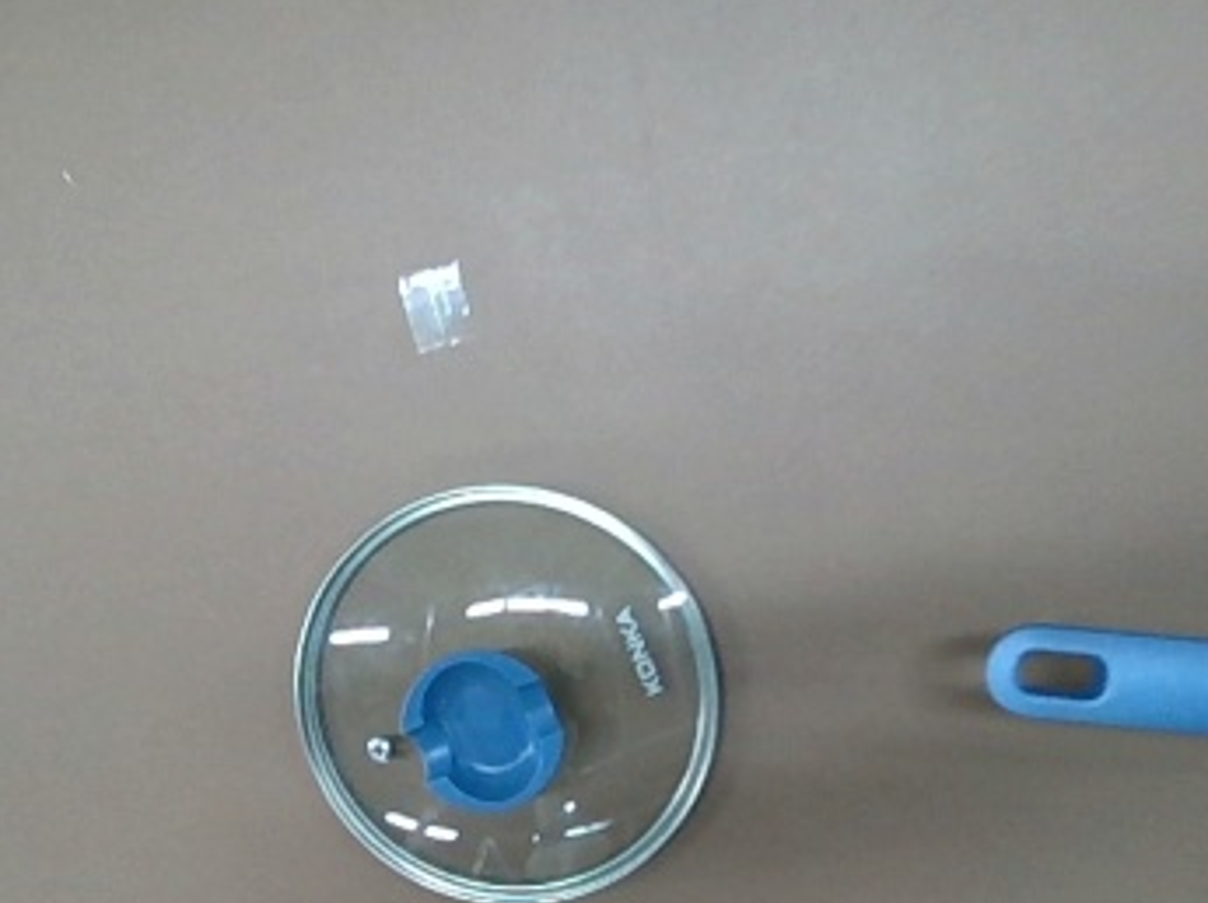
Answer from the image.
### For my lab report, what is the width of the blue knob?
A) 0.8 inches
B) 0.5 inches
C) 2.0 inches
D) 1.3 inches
C

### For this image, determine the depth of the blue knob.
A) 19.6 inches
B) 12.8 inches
A

